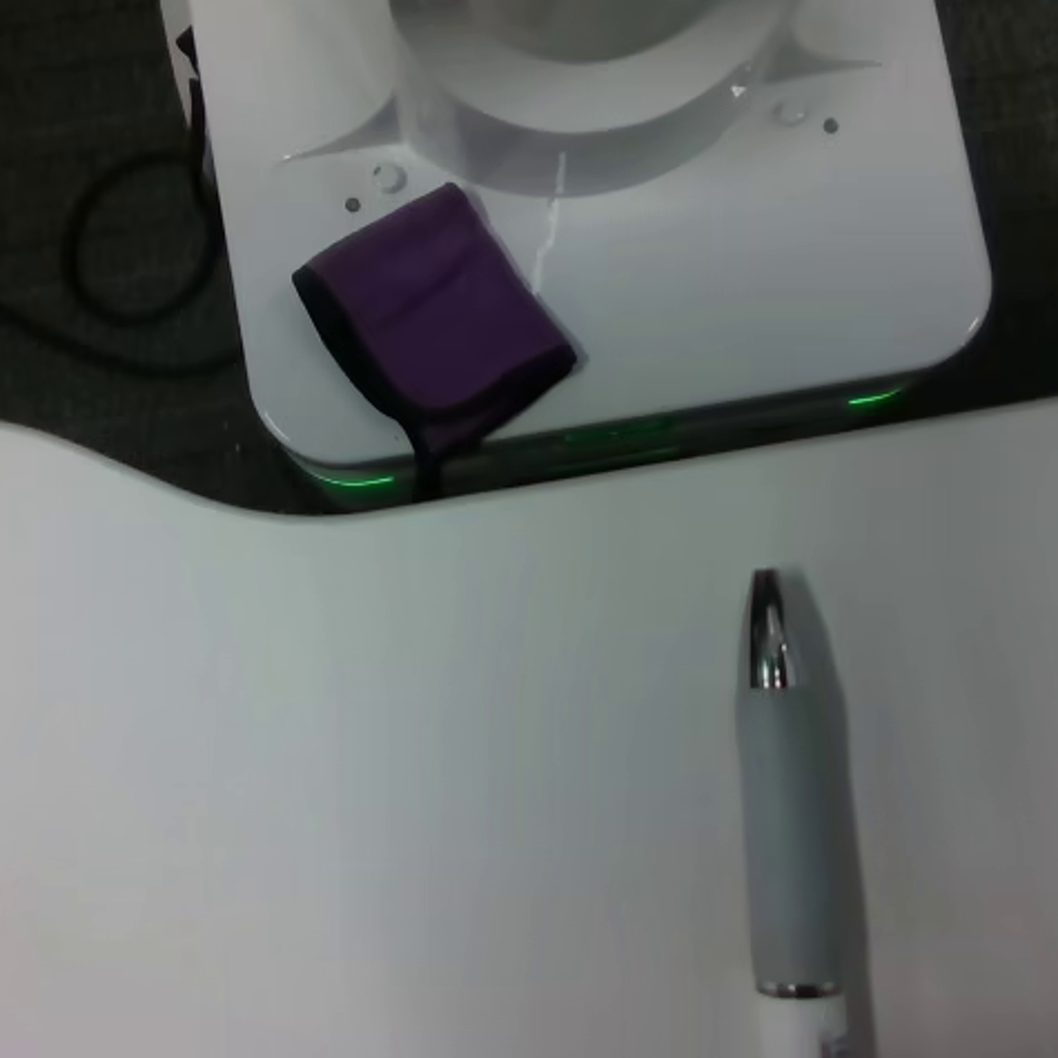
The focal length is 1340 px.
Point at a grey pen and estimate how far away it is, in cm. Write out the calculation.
Position in the image: (791, 827)
Edge pixels: (745, 816), (834, 811)
Apparent span = √((834 − 745)² + (816 − 811)²) = 89 px
Real span ≈ 1.2 cm
Distance = focal length × real span / apparent span = 1340 × 1.2 / 89 = 18.1 cm
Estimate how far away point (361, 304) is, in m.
0.68
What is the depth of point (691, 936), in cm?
18.7
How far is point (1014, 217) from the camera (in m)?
0.93
